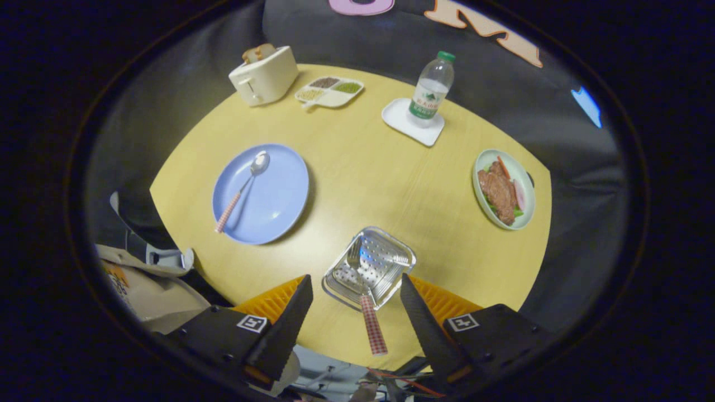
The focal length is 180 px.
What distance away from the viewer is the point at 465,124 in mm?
373

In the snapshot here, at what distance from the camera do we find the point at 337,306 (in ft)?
0.885

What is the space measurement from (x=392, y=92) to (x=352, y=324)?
0.620 meters

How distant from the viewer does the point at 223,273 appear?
27.2cm

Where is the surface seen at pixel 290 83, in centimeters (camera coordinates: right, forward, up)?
(-21.1, 38.3, 42.1)

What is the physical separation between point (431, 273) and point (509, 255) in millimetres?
204

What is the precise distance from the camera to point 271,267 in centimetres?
28.2

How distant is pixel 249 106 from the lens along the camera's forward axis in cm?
38.5

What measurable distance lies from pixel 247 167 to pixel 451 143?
444mm

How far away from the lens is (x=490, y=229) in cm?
30.7

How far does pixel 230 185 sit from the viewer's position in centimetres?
30.1

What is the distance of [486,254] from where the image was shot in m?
0.296

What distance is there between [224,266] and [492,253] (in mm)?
550

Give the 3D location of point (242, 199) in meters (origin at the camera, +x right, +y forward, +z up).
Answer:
(-0.233, 0.302, 0.021)

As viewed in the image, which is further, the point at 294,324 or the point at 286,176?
the point at 286,176

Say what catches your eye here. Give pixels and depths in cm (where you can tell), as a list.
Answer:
- divided snack tray (329, 91): 37.3 cm
- spoon (259, 162): 31.5 cm
- cream toaster (263, 75)
- white coaster (401, 119): 36.5 cm
- fork (370, 318)
- water bottle (432, 90)

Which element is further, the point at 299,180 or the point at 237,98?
the point at 237,98

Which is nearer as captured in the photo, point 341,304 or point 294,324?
point 294,324
